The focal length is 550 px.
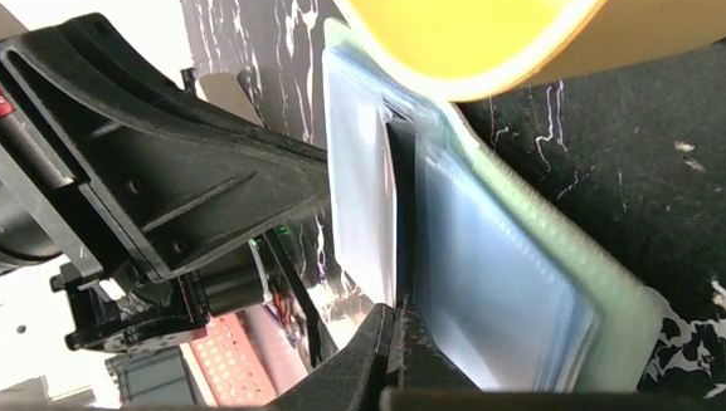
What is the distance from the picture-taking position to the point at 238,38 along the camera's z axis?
0.380 meters

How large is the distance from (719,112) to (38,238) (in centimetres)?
24.9

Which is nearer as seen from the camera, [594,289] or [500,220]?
[594,289]

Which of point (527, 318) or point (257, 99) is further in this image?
point (257, 99)

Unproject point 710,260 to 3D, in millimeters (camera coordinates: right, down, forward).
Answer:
(58, 9, 84)

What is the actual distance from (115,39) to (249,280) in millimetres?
256

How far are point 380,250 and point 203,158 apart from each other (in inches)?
3.18

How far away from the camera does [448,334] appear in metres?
0.162

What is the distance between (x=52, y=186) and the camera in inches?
8.48

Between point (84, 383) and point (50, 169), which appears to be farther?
point (84, 383)

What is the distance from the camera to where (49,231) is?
21.8cm

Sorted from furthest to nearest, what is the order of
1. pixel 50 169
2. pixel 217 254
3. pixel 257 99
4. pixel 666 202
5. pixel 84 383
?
1. pixel 84 383
2. pixel 257 99
3. pixel 217 254
4. pixel 50 169
5. pixel 666 202

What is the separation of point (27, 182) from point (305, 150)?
10.1 cm

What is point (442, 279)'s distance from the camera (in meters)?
0.161

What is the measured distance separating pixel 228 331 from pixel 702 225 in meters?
0.839

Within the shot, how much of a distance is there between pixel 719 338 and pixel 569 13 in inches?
2.82

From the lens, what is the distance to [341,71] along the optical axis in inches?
7.48

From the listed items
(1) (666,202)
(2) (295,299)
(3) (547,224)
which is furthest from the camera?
(2) (295,299)

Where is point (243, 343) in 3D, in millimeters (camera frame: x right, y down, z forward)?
(-181, 213, 843)

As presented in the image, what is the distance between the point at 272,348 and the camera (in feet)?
2.367

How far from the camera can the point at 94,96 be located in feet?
0.687

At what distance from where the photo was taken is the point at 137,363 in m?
2.671

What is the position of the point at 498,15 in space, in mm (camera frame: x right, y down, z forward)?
(21, -29, 85)
